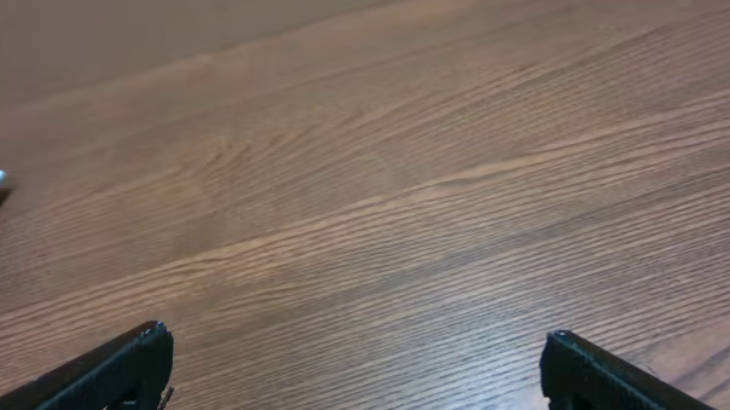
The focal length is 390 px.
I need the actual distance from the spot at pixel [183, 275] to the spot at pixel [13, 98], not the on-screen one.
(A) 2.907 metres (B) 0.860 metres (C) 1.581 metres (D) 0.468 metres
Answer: D
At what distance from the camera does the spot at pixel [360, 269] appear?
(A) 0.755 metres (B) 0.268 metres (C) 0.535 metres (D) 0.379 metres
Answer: B
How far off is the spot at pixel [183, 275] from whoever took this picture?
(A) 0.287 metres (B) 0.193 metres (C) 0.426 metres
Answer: A
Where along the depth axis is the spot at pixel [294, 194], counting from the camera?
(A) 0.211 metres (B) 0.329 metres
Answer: B
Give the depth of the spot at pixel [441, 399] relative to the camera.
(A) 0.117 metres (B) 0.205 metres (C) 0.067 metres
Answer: B
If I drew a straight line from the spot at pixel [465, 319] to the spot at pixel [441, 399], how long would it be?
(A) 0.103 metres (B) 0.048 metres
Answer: B
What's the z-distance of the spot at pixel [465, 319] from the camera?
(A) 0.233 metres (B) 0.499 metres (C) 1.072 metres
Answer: A
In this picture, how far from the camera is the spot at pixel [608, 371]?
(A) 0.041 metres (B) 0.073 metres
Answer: B
